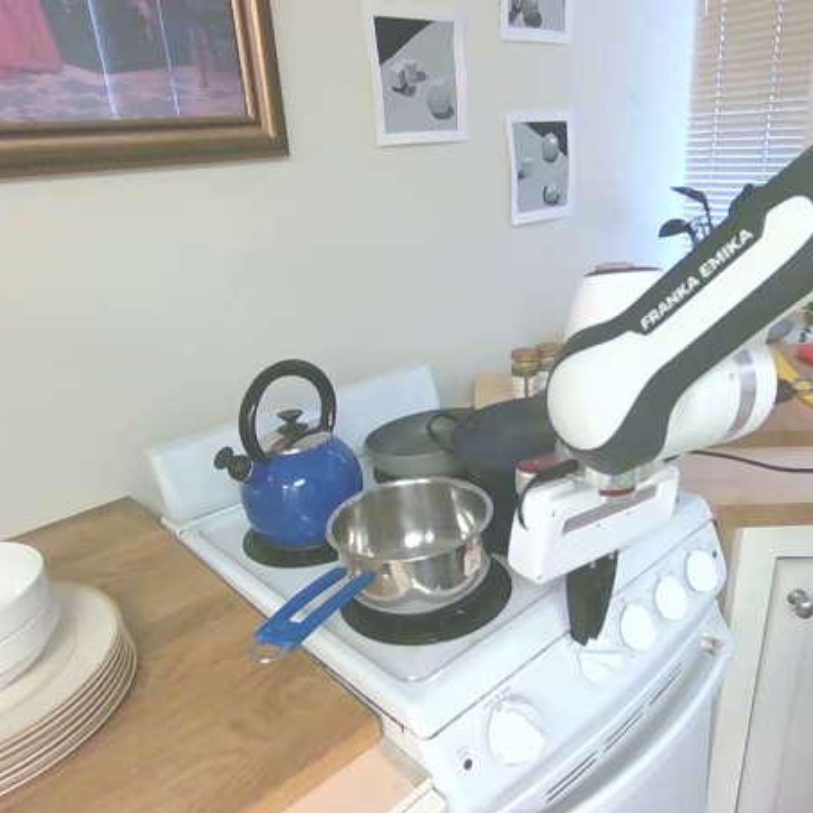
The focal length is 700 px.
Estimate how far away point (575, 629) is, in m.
0.677
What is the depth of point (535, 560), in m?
0.576
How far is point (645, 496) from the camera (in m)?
0.660
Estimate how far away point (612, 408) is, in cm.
44.4
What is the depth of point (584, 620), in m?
0.662
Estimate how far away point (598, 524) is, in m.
0.619
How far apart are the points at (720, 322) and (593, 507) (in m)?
0.256
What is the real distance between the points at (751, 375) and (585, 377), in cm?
12.8
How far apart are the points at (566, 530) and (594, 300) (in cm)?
19.2
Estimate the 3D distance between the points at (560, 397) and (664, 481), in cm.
24.7
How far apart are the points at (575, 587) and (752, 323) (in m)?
0.345
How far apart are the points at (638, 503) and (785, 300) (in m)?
0.316
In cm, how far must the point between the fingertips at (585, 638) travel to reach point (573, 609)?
3.8
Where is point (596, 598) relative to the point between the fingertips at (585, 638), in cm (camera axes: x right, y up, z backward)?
0.5, 4.4, 2.4
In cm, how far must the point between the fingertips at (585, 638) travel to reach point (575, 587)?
6.3
